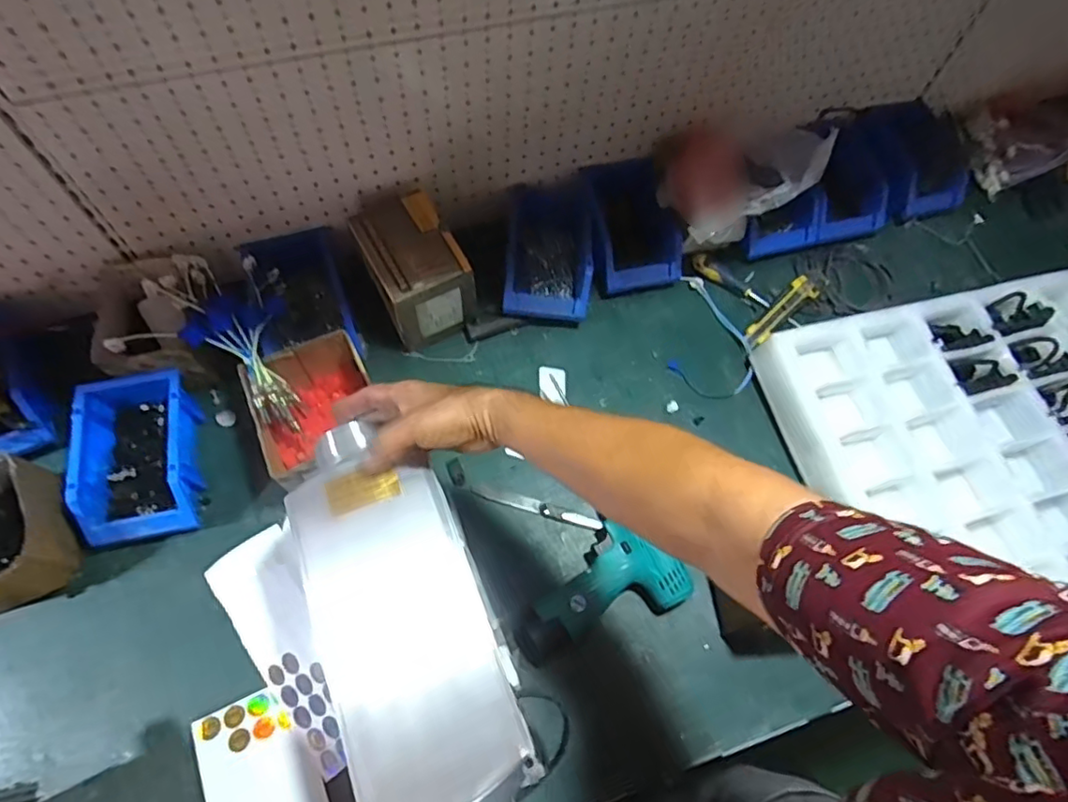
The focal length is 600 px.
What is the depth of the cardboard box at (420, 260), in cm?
80.3
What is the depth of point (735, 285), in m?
0.88
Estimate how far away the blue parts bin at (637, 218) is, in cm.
87.4
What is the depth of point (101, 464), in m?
0.67
